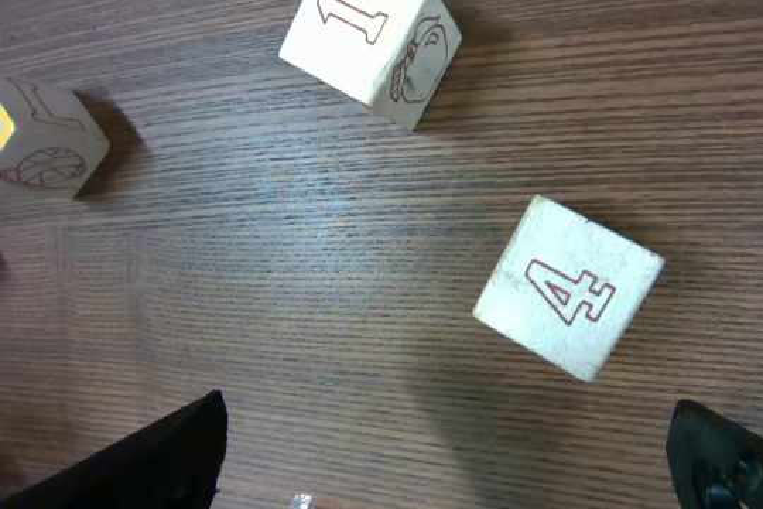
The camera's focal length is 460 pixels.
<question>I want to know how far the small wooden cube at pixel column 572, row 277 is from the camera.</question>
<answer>approx. 3.7 inches</answer>
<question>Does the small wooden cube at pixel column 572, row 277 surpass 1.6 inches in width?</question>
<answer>no</answer>
